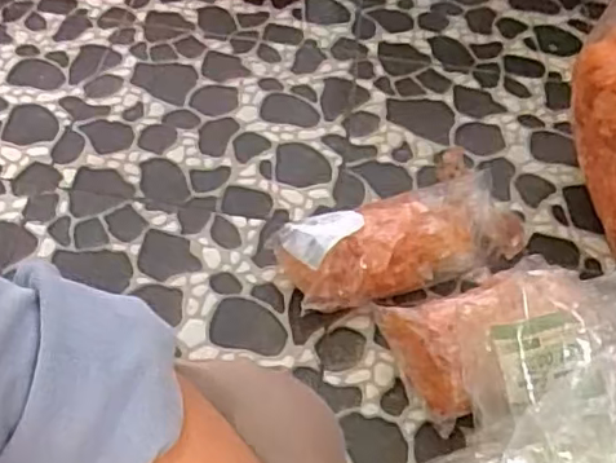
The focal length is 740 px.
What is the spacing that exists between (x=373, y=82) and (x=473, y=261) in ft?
1.247

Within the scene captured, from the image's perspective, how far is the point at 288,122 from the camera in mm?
1058

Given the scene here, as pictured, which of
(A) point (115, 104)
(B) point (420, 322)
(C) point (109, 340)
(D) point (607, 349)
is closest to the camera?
(C) point (109, 340)

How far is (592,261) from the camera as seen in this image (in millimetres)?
983

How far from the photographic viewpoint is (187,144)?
39.92 inches

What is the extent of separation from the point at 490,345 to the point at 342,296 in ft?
0.565

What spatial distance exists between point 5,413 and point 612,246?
83.4cm

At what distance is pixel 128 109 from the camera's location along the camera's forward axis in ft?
3.366

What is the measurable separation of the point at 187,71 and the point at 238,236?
320mm

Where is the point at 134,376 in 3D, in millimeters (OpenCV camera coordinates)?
(-68, 57, 287)

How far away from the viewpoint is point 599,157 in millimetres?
893

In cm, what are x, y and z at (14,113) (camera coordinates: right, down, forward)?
(-40.5, -16.3, 98.7)

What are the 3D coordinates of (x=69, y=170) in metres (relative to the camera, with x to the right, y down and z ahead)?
(-0.313, -0.081, 0.945)

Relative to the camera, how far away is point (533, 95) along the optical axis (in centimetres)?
115.3

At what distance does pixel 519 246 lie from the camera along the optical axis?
0.961 metres

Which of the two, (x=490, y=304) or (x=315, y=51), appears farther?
(x=315, y=51)

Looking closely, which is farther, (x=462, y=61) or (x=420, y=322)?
(x=462, y=61)

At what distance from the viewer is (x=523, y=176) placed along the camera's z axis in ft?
3.458

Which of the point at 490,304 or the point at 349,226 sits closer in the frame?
the point at 490,304

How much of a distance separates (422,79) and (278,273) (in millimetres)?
448

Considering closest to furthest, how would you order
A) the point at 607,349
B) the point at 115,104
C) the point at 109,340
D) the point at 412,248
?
the point at 109,340 → the point at 607,349 → the point at 412,248 → the point at 115,104

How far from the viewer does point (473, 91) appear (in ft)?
3.835

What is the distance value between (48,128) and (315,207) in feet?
1.259
